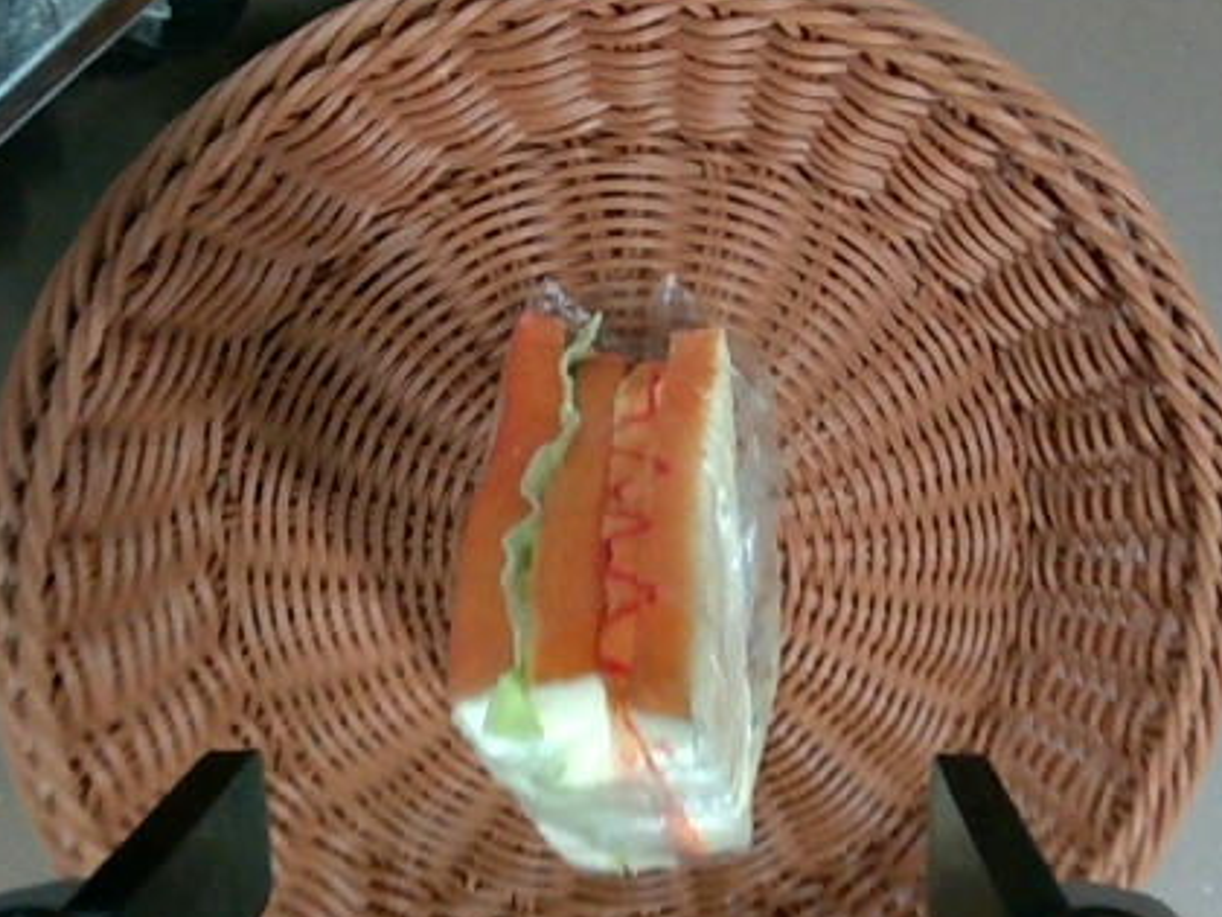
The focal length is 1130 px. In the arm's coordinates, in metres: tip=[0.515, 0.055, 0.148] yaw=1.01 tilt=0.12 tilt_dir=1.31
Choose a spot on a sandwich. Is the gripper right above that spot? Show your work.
Sandwich: at (609, 586)
Going straight down, the gripper lands at: (602, 726)
Error right in the image ≈ 0.002 m
Error up in the image ≈ 0.019 m
Image right, in the arm's axes = (cos(yaw), sin(yaw)) = (cos(1.01), sin(1.01)) = (0.532, 0.847)
Image up, in the arm's axes = (-sin(yaw), cos(yaw)) = (-0.847, 0.532)
Move = error right × image right + error up × image up = 0.002 × (0.532, 0.847) + 0.019 × (-0.847, 0.532) = (-0.015, 0.012) m
Goal = tip + move = (0.515, 0.055) + (-0.015, 0.012) = (0.500, 0.067) m
Length of the move = √((-0.015)² + 0.012²) = 0.019 m
Lined up (within 0.02 m)? 0.019 < 0.02, so yes
